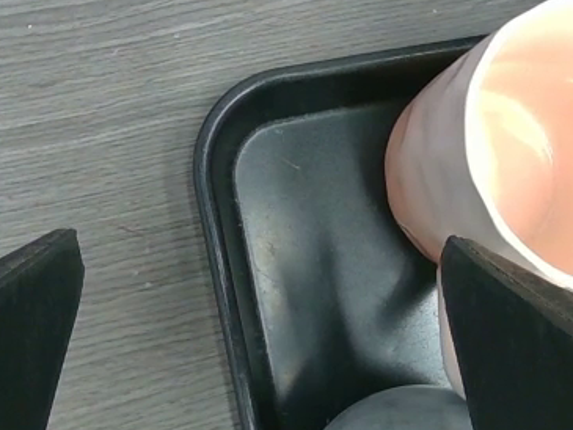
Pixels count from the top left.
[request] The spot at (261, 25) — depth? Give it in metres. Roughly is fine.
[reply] 0.25
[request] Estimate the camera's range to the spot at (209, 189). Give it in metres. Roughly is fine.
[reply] 0.22
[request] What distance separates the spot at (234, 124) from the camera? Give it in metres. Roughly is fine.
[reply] 0.23
